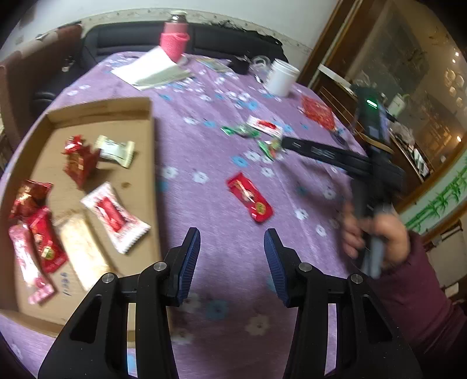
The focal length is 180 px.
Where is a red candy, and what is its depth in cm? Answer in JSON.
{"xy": [240, 186], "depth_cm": 22.6}
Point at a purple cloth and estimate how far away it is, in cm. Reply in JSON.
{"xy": [234, 329], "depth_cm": 13.2}
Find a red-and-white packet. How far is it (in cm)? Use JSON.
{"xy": [124, 228], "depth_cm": 14.6}
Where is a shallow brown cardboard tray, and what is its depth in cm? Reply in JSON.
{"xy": [124, 120], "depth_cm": 24.0}
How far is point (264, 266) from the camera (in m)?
0.181
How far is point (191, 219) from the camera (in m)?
0.189
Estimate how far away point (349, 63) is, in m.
1.036
